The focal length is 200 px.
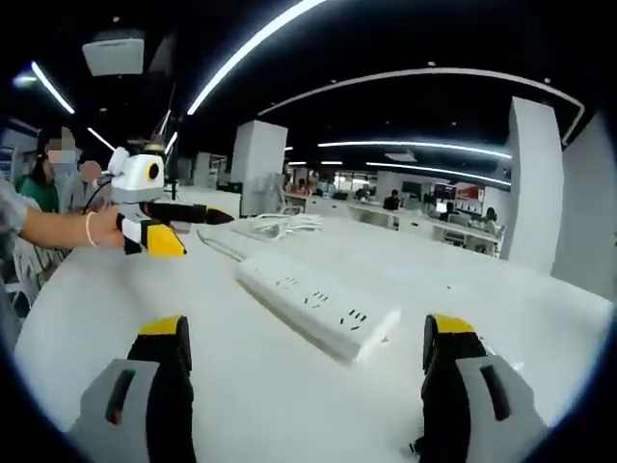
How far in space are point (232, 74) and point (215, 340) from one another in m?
3.879

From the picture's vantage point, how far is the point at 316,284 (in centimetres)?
22.4

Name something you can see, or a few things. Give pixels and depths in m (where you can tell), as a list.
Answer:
- strip [318,307]: 0.188 m
- white charger [516,366]

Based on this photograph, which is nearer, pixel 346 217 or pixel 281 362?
pixel 281 362

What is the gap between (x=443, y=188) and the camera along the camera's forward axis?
13.093 ft

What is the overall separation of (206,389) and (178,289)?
0.154m

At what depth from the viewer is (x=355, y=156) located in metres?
4.823

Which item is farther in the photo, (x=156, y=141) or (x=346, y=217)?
(x=346, y=217)

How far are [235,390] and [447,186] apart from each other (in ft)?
17.340

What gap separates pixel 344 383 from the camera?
0.124 metres

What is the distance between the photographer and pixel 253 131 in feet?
14.219

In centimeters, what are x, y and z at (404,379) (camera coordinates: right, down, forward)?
(8.2, 12.4, 12.3)

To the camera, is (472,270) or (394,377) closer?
(394,377)

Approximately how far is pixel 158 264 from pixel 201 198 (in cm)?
194.9

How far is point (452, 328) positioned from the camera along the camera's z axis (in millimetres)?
75

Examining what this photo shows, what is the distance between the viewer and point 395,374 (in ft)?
0.426

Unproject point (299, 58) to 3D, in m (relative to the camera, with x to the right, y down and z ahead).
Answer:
(-0.104, -2.478, 2.133)

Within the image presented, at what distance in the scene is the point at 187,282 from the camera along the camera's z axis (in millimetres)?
240
